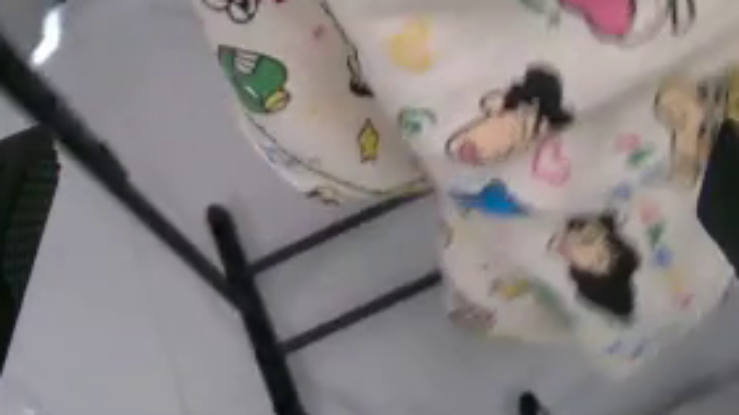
The photo places pixel [153, 313] at a depth of 4.4ft.
Of the two, pixel [111, 263] and pixel [561, 387], the farther is pixel [111, 263].
In this photo, of pixel [156, 72] and pixel [401, 250], the one closer to the camera is pixel [401, 250].
